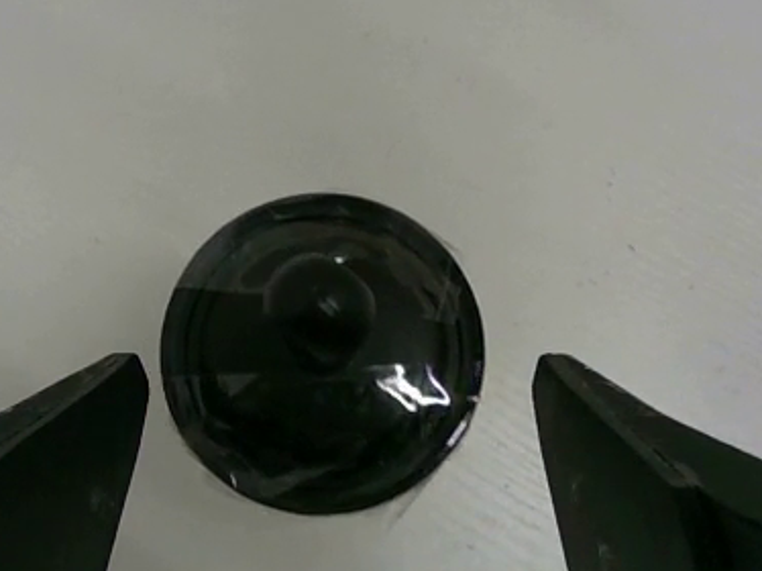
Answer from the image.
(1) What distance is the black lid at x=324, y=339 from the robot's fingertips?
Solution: Close to 3.3 cm.
